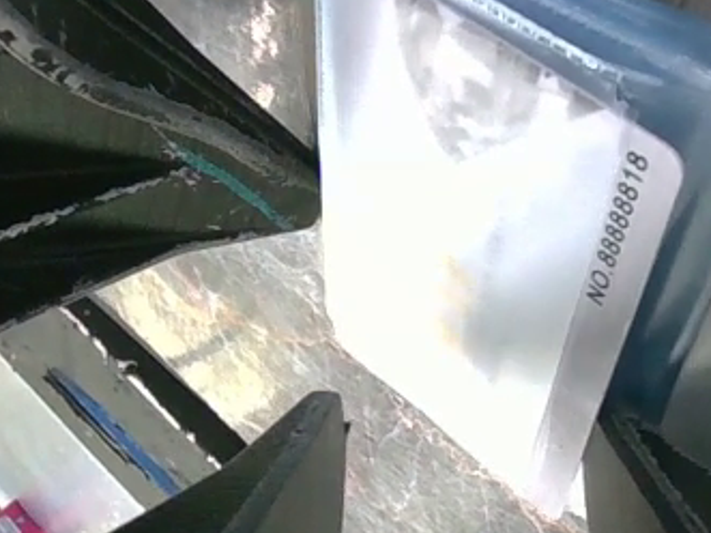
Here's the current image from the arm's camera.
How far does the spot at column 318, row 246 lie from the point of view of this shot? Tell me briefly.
About 20.1 centimetres.
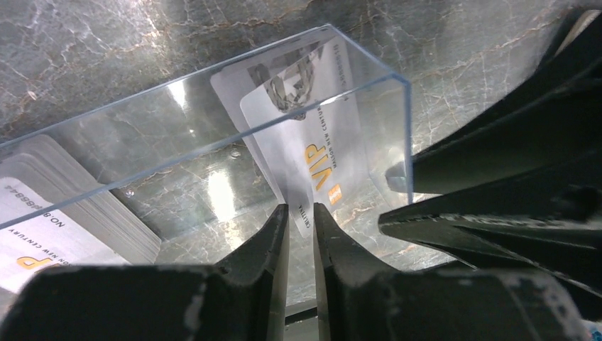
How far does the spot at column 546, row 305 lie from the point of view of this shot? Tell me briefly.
About 3.1 centimetres.
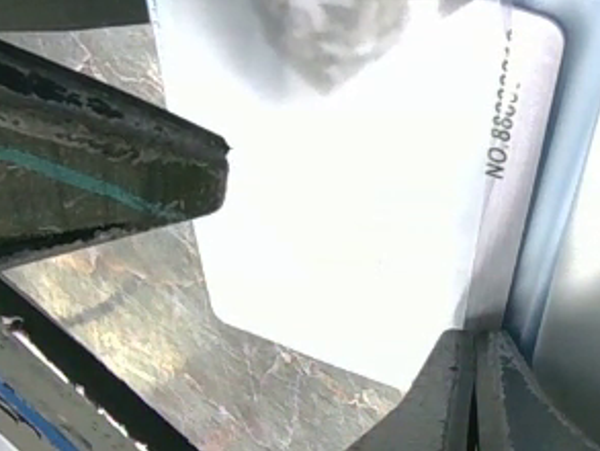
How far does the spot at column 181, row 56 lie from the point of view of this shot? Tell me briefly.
About 13.5 centimetres.
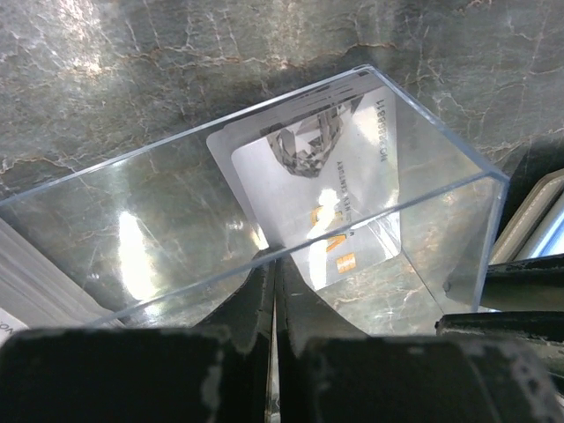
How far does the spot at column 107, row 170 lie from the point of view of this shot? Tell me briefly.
About 12.6 centimetres.
